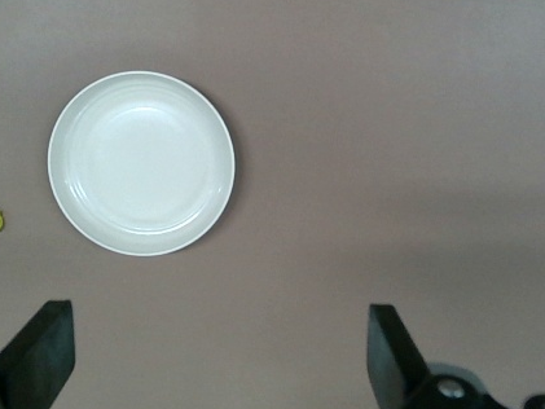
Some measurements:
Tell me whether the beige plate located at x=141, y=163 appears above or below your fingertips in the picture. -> above
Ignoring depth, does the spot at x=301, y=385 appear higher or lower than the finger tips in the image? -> lower
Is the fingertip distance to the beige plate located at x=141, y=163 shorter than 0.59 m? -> yes
